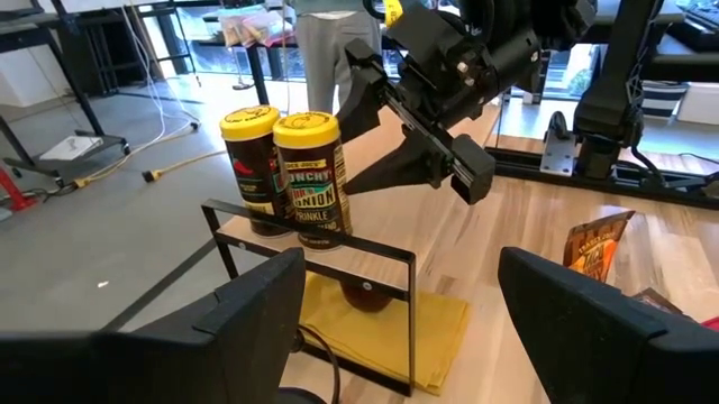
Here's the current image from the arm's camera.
From the camera's view, is it false that the yellow-lidded spice jar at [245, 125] is to the left of the gripper?

no

For someone standing in front of the camera and facing it, is the yellow-lidded spice jar to their left or right?

right

